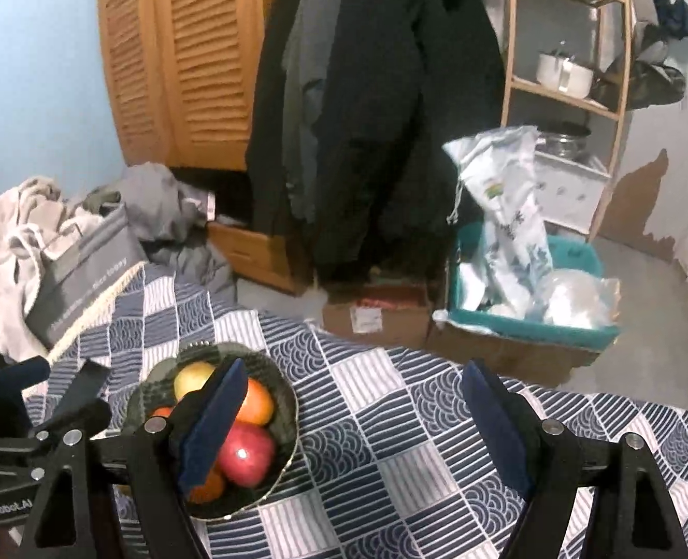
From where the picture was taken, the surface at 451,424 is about 343mm away.
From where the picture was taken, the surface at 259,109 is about 580mm away.
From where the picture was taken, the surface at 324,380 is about 395mm away.
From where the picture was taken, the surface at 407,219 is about 646mm away.
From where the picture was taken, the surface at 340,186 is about 554mm away.
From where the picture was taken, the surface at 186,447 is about 67mm away.
